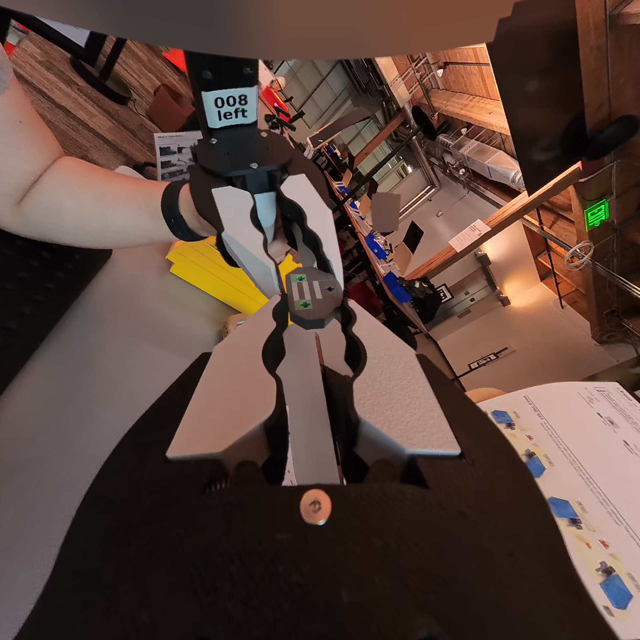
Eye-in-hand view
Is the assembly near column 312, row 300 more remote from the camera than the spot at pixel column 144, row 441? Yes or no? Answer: yes
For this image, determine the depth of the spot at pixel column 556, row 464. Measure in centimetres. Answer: around 39.6 centimetres
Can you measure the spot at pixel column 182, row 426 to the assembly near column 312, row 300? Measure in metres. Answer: around 0.090 metres
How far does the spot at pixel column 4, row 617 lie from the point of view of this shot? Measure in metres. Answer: around 0.187 metres
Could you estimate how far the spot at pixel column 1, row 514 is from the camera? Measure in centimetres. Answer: around 21.1 centimetres
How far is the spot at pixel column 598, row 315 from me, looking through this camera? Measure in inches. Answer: around 191.8 inches
